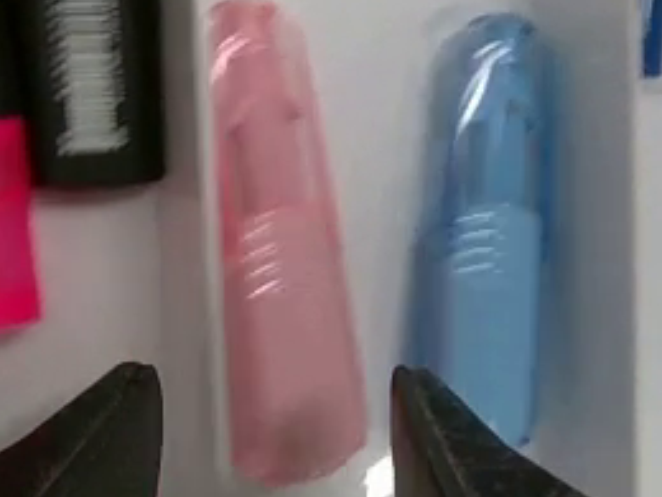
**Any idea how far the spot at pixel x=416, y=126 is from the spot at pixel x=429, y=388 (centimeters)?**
7.8 centimeters.

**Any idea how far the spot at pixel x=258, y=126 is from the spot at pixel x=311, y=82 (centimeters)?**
1.8 centimeters.

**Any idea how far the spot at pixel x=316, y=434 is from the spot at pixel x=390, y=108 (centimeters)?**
6.4 centimeters.

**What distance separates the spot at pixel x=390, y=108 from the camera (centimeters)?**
19.3 centimeters.

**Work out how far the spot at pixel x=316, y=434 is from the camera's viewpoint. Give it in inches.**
7.0 inches.

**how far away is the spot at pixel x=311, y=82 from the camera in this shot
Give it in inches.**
7.3 inches.

